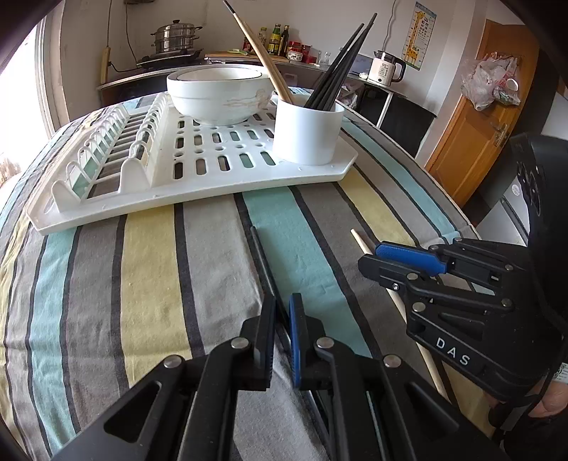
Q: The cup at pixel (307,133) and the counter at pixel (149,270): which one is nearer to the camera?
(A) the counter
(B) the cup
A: (A)
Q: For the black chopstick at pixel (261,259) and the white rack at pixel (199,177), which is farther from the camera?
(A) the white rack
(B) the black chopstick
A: (A)
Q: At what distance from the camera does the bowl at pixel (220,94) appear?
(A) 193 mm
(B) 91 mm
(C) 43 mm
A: (A)
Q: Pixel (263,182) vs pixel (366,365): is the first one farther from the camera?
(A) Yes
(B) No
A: (A)
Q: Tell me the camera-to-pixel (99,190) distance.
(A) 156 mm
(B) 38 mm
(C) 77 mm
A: (A)
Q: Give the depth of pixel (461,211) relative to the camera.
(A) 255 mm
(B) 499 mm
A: (A)
